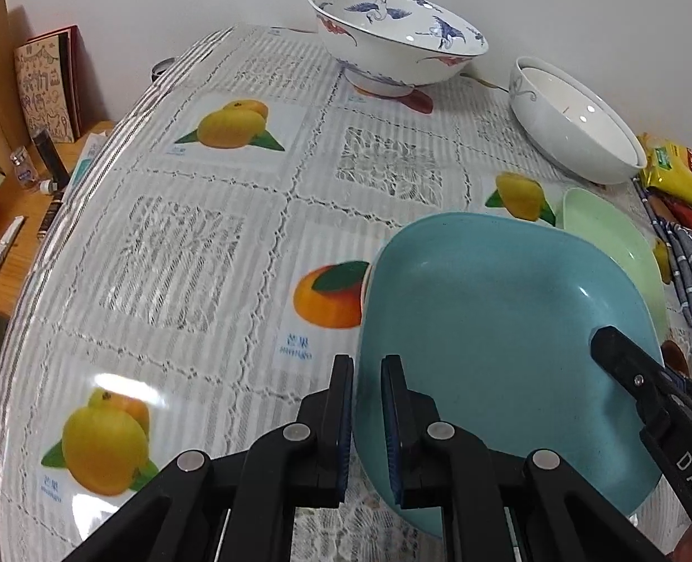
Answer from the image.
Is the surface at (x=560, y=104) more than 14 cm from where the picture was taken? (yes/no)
yes
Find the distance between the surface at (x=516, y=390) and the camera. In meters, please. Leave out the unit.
0.142
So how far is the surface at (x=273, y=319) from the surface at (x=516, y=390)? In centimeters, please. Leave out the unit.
12.8
